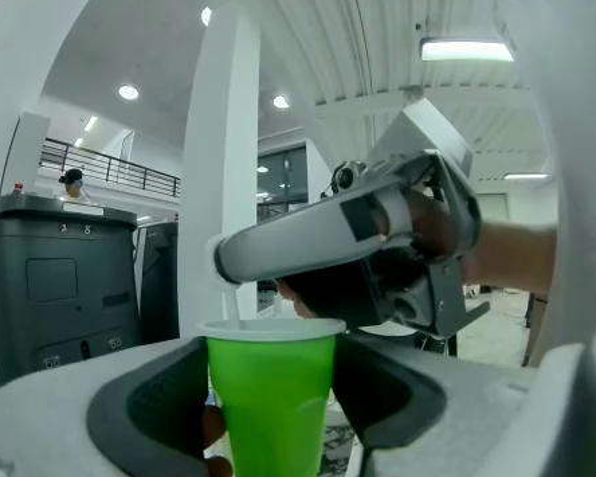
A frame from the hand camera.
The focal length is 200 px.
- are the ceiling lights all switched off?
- no, several are on
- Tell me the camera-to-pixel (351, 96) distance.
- 80.2 inches.
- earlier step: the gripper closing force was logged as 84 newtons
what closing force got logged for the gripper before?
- 84 newtons
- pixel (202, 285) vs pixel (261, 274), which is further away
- Pixel (202, 285).
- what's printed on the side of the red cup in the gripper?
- the cup is green, and no print shows on it
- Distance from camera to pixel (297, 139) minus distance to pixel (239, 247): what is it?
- 192.9 inches.
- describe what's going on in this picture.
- a green cup with a pale rim sits between the dark jaws of a gripper, with some fingers visible beside it. a person's arm reaches in from the right, holding a grey and black device above the cup. behind them is a bright indoor space with white pillars, a big dark bin-like container and an upper level with a railing.
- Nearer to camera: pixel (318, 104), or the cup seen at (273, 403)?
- The cup seen at (273, 403).
